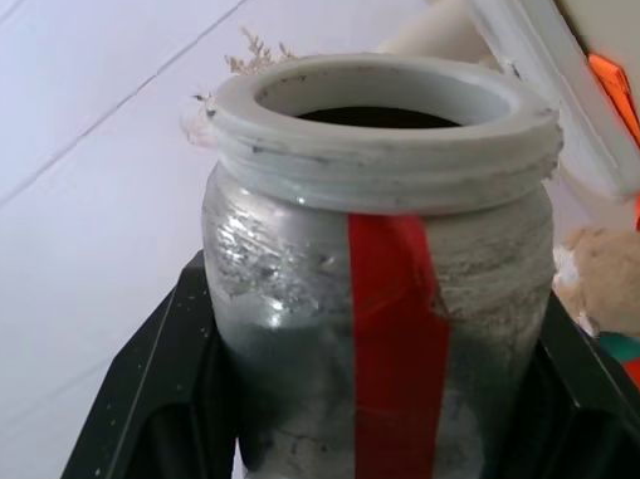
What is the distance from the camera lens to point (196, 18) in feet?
2.07

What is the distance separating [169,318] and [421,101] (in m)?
0.05

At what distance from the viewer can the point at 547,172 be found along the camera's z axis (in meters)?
0.06

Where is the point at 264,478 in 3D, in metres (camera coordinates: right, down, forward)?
(-0.008, 0.036, 0.075)

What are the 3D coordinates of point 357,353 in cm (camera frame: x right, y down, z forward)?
(0.4, 1.3, 5.8)

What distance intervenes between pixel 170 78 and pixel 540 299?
679mm

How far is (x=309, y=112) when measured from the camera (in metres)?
0.07

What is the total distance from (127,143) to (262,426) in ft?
2.30

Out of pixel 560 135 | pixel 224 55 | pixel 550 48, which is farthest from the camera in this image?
pixel 224 55

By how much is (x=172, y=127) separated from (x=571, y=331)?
2.221 ft

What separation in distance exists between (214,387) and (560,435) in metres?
0.04

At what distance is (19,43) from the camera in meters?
0.68

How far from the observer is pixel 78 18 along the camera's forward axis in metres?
0.65

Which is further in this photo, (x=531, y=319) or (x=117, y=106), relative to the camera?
(x=117, y=106)

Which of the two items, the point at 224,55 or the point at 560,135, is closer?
the point at 560,135

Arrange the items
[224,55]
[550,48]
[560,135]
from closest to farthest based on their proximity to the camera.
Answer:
[560,135] → [550,48] → [224,55]

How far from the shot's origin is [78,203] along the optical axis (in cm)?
73.6

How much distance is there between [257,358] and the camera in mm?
63

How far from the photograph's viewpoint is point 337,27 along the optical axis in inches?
24.20

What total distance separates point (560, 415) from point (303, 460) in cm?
3.4

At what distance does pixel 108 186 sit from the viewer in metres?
0.72

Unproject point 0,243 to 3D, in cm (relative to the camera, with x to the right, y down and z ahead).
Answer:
(-50.6, 0.6, 77.6)
